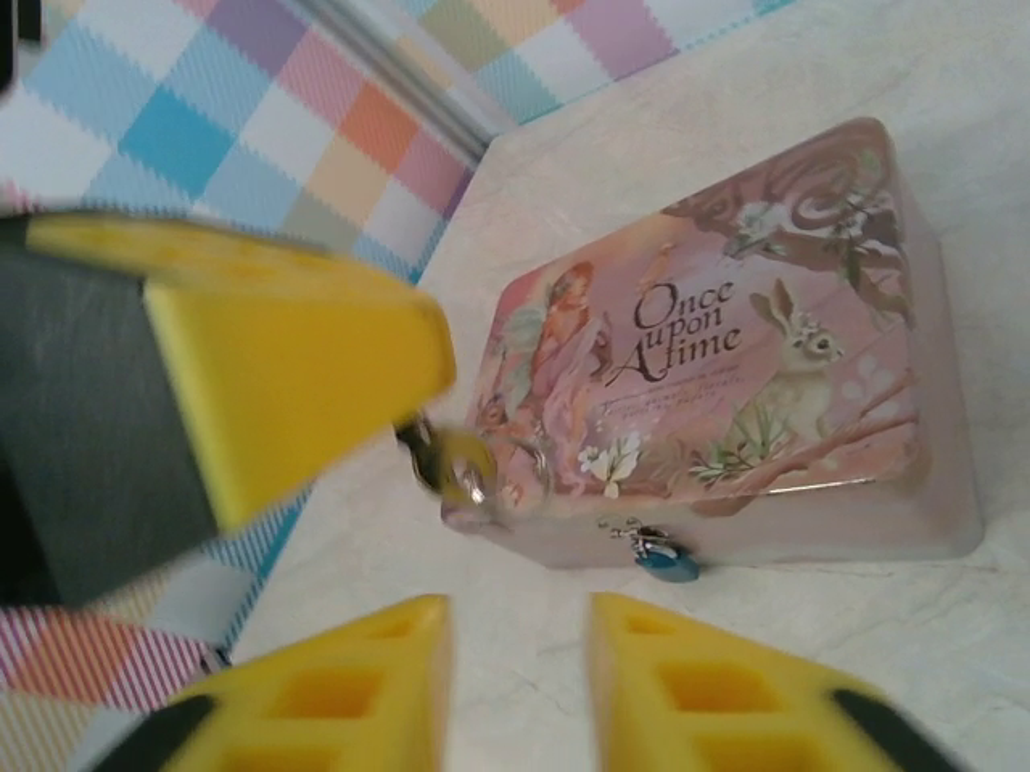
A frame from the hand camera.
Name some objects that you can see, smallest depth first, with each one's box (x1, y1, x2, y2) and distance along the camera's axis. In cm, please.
pink tin box: [443, 119, 982, 569]; 25.6 cm
blue pendant: [636, 542, 700, 584]; 29.7 cm
colorful checkered fabric: [365, 0, 793, 124]; 71.7 cm
colorful checkered fabric: [0, 0, 472, 772]; 71.9 cm

